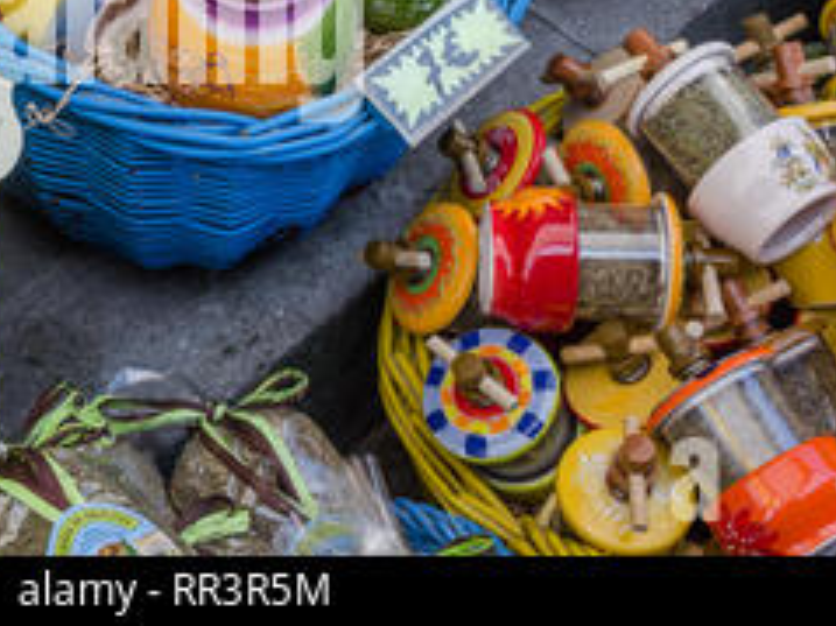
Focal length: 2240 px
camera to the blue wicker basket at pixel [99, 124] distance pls 0.933 m
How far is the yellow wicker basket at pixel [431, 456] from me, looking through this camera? 0.997 m
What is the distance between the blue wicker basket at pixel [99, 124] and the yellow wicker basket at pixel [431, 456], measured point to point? 0.218 m
